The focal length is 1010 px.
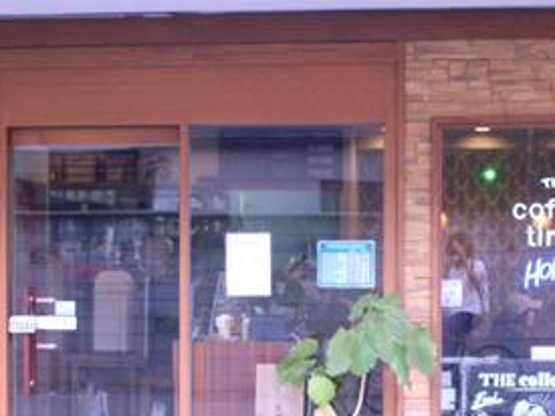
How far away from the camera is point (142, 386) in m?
6.17

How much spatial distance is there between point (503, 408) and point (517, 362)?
0.28m

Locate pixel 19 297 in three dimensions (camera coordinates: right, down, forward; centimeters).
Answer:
(-158, 55, 622)

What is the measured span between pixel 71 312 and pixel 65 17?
1773mm

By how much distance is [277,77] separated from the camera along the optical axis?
19.9 ft

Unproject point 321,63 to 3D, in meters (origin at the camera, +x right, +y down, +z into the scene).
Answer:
(0.26, -0.85, 6.02)

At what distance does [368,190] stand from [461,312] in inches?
35.4

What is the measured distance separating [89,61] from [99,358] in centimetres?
180

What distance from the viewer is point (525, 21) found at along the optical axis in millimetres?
5873

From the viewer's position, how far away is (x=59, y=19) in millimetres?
6178

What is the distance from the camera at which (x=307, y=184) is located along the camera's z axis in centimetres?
605

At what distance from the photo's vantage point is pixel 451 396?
19.1 feet

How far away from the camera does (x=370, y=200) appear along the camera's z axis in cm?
600

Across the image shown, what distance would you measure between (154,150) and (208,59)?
0.64 meters

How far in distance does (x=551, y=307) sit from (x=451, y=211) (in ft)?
2.68

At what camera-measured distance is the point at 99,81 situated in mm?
6173

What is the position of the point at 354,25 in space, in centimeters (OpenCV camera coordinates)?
(45, -106, 598)

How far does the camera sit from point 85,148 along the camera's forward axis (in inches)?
246
